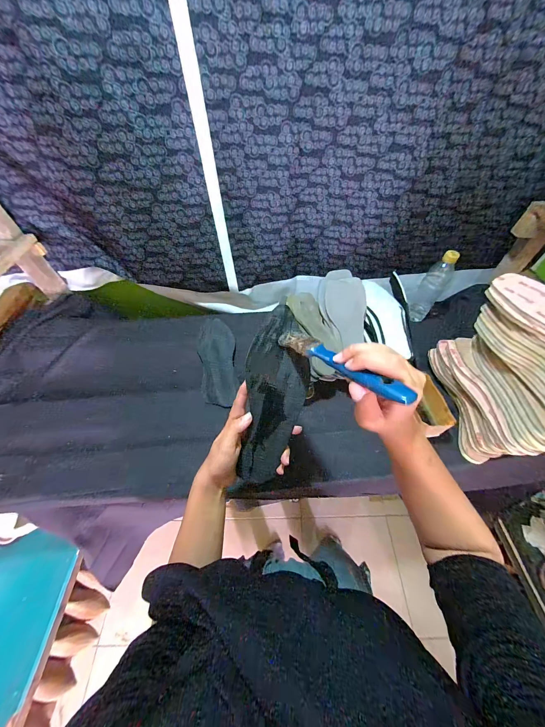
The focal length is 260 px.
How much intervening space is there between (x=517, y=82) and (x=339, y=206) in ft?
1.36

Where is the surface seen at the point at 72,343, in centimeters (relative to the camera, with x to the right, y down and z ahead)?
(-54.3, -5.5, 69.1)

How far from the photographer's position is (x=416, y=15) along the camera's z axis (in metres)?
0.46

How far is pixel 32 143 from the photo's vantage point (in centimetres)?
54.5

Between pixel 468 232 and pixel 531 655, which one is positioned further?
pixel 468 232

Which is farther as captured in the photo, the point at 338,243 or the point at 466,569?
the point at 338,243

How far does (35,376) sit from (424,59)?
1.11 metres

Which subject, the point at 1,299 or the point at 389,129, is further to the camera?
the point at 1,299

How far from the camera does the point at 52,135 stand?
1.725 feet

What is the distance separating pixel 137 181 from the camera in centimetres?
58.8

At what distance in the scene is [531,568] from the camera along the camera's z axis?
0.63m

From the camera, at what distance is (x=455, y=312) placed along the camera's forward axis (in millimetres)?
796

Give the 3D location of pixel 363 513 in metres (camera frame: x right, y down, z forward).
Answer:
(0.420, 0.690, 1.175)

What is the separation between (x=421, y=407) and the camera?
1.845ft

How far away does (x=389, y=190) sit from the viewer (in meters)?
0.69

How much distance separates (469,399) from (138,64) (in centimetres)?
90.0

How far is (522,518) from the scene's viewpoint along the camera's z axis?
0.66 metres

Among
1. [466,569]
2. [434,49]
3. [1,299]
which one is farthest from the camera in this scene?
[1,299]

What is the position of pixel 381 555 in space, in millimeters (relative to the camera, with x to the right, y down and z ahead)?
(467, 819, 1091)

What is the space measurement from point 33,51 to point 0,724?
125.1cm

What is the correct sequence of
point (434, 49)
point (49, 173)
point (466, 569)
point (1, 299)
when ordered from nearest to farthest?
point (466, 569)
point (434, 49)
point (49, 173)
point (1, 299)

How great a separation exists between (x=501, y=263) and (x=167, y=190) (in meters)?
1.03

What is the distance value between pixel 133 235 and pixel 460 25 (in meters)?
0.81
